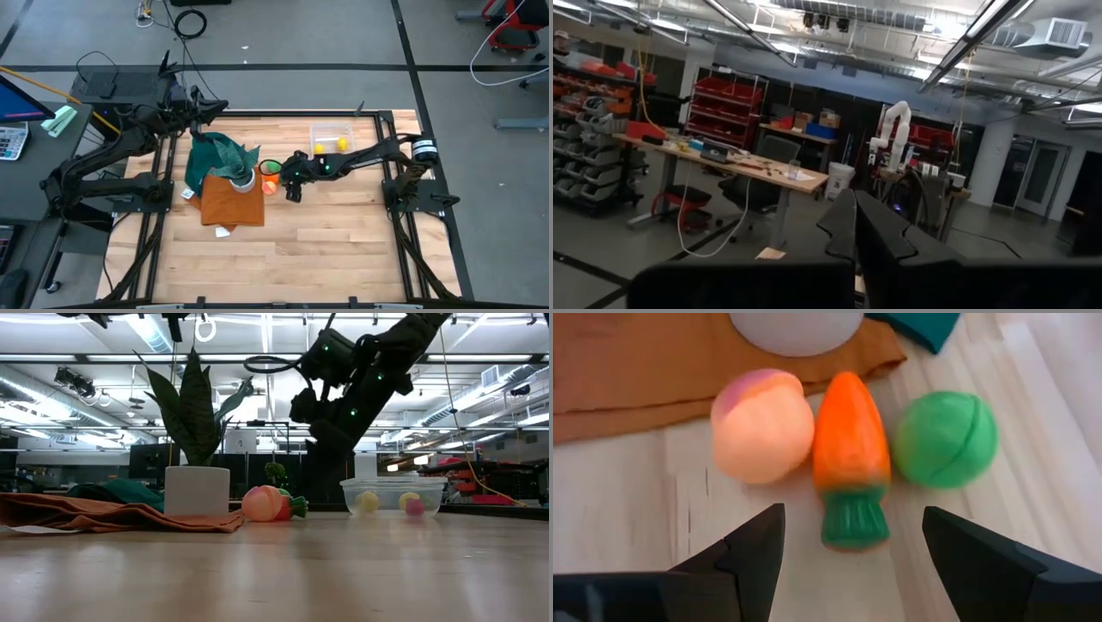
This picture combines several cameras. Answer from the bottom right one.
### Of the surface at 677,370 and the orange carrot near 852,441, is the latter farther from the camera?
nope

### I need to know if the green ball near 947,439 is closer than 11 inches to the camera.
yep

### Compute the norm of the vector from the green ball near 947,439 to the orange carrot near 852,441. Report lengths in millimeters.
42 millimeters or so.

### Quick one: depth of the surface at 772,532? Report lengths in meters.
Its depth is about 0.085 meters.

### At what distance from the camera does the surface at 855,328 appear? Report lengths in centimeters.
Maybe 17.8 centimeters.

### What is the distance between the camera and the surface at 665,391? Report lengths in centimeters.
Roughly 16.1 centimeters from the viewpoint.

